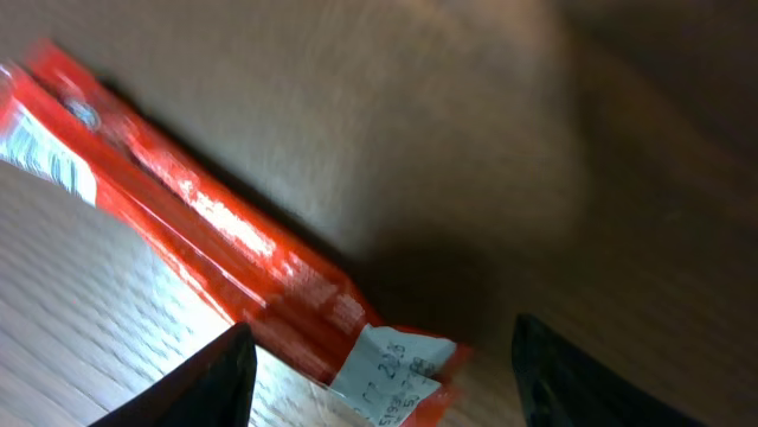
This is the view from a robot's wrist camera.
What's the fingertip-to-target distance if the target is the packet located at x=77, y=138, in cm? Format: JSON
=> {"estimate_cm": 10}
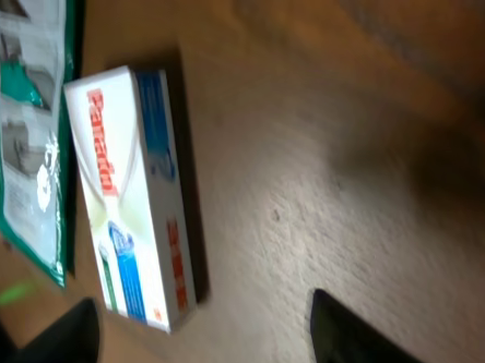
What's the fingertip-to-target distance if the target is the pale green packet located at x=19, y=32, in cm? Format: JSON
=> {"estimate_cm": 19}
